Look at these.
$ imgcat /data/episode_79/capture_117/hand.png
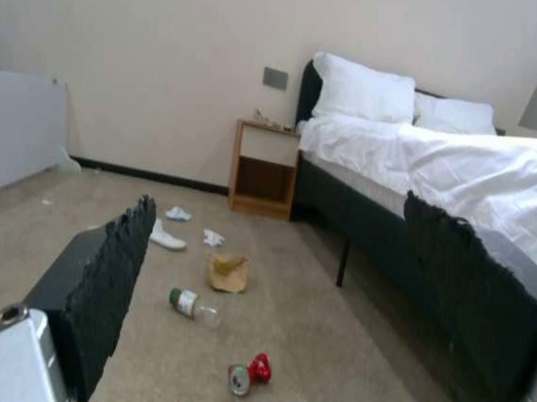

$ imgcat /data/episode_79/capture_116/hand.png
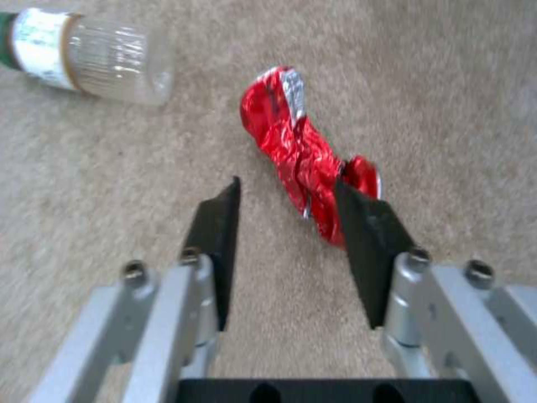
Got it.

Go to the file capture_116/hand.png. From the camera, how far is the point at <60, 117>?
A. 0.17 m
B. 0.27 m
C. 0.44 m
B.
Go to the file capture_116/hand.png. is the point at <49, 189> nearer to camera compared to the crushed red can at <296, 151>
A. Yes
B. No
B.
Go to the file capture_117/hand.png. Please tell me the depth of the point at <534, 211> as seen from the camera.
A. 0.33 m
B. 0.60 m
B.
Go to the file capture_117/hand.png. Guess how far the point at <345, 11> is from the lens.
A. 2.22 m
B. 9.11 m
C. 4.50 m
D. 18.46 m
A.
